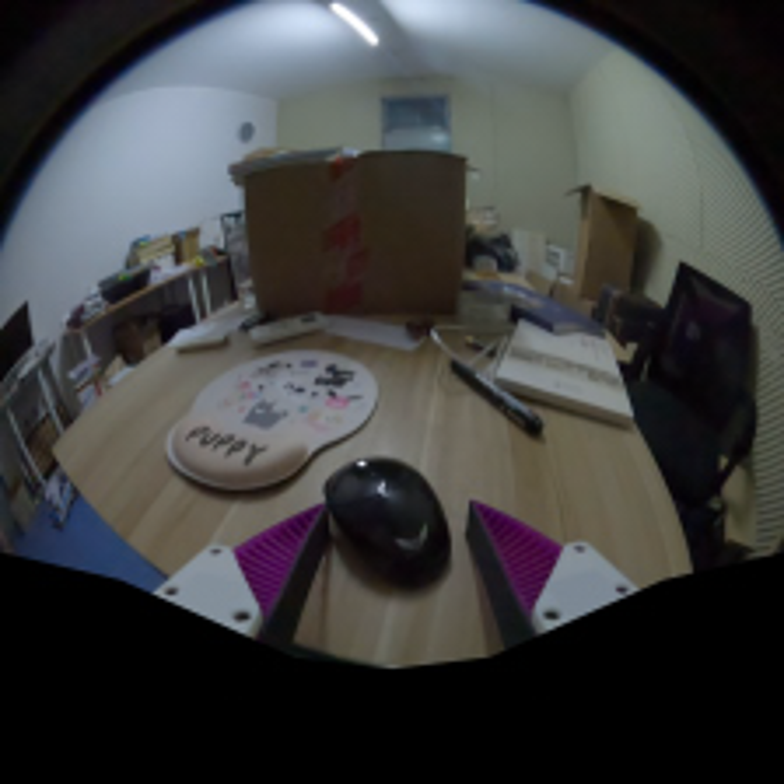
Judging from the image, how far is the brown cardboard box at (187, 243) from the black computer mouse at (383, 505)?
113.6 inches.
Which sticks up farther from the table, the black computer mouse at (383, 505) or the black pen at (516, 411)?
The black computer mouse.
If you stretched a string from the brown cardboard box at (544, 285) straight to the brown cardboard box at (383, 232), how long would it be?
93.1 inches.
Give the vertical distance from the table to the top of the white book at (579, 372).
0.7 inches.
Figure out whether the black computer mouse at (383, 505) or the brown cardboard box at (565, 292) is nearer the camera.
The black computer mouse.
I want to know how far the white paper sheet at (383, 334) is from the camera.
19.1 inches.
